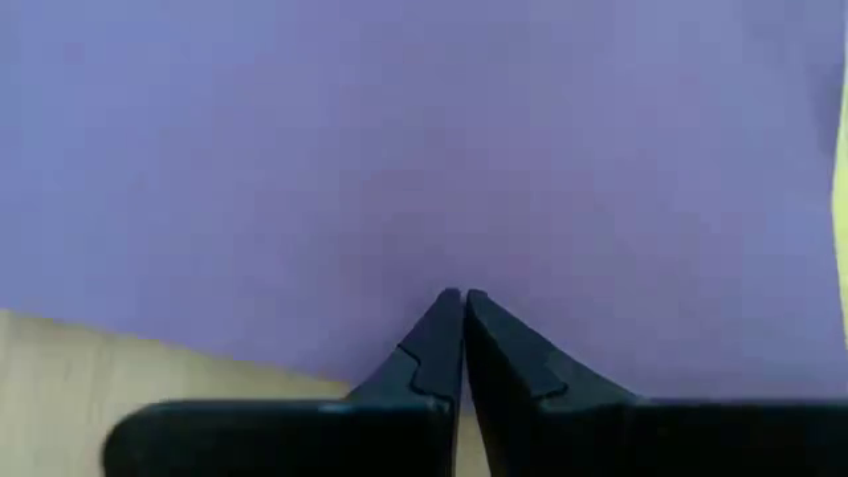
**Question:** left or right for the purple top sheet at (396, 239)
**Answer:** left

